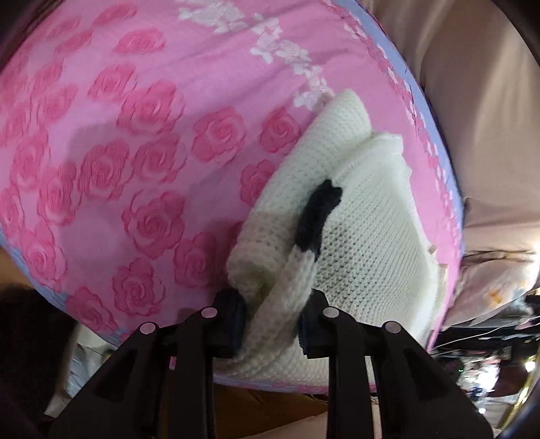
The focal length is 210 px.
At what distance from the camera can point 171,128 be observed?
0.097 metres

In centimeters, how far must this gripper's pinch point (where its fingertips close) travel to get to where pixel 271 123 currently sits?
10.1

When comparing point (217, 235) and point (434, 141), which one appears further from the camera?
point (434, 141)

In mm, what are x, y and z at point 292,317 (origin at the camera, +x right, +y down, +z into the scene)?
(10, 42, 81)

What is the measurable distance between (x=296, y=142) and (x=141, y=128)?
10.4 cm

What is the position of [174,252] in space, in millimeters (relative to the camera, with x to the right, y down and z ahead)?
(-50, 17, 99)

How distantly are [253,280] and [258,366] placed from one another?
0.136 feet

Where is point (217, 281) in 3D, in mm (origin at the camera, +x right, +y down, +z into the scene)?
(-29, 35, 111)

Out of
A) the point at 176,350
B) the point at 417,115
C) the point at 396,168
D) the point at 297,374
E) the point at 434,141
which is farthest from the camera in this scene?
the point at 434,141

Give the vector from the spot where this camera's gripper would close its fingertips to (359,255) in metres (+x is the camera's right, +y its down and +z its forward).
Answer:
(0.065, -0.009, 0.008)

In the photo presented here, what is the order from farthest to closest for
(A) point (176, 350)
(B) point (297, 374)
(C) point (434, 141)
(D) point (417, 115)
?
(C) point (434, 141) → (D) point (417, 115) → (B) point (297, 374) → (A) point (176, 350)

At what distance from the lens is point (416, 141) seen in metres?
0.300

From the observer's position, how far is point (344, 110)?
13.5 cm

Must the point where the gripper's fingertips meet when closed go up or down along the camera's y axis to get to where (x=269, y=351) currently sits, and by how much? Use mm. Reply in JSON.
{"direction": "down", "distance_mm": 23}

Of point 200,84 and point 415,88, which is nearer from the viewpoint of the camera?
point 200,84

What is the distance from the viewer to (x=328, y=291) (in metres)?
0.123

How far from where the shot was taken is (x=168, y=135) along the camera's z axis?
0.315 feet

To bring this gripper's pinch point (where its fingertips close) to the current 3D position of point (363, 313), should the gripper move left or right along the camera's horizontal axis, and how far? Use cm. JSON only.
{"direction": "right", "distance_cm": 7.3}

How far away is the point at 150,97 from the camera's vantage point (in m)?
0.089

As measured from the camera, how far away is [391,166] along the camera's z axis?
173 millimetres

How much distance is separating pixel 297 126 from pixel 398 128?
224 millimetres

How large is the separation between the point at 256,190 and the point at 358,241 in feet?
0.266

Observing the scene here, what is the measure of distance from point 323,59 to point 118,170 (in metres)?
0.216

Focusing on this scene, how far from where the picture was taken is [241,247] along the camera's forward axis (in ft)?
0.305

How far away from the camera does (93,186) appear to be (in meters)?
0.075

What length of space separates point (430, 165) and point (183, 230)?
489 mm
